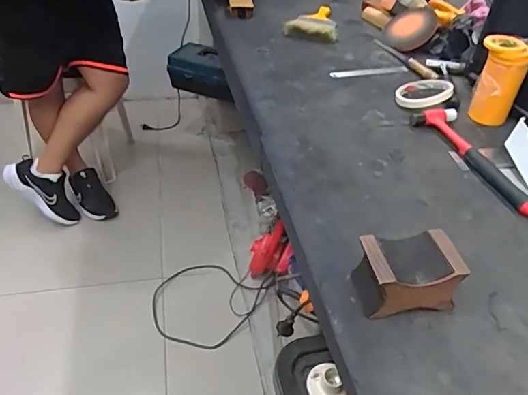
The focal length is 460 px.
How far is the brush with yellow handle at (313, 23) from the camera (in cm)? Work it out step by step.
Opposite edges: (283, 25), (337, 33)
Physical size ≈ 12.9 cm
Size in pixels = √((337 − 283)² + (33 − 25)²) = 55 px
Distance from the camera = focal length × physical size ÷ size in pixels = 460 × 12.9 ÷ 55 = 107.9 cm
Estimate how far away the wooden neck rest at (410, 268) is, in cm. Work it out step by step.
Opposite edges: (351, 273), (470, 273)
Physical size ≈ 12.3 cm
Size in pixels = 470 − 351 = 119 px
Distance from the camera = focal length × physical size ÷ size in pixels = 460 × 12.3 ÷ 119 = 47.5 cm
